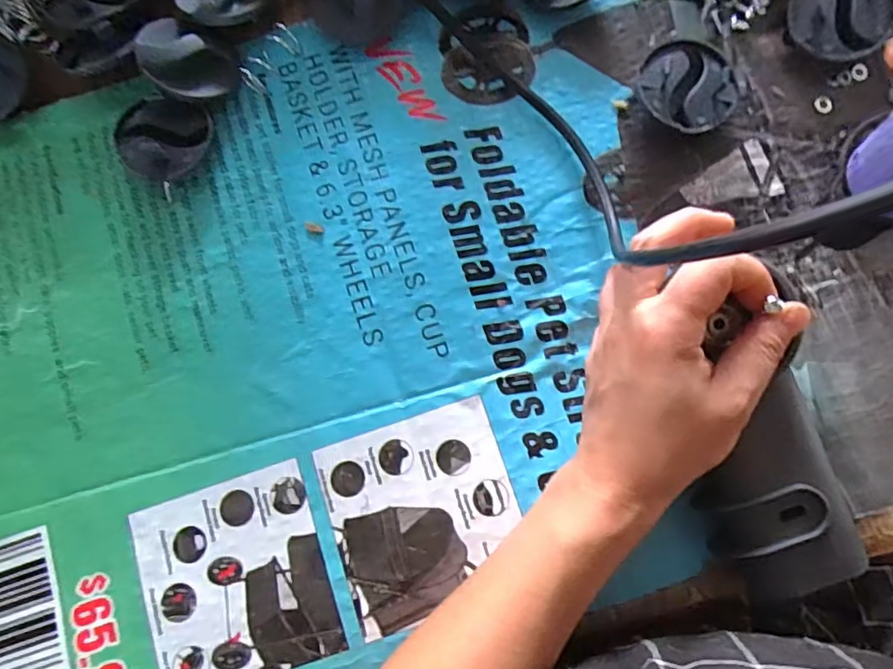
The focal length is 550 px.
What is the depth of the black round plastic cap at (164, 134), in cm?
33.2
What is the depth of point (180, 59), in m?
0.319
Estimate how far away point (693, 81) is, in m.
0.310
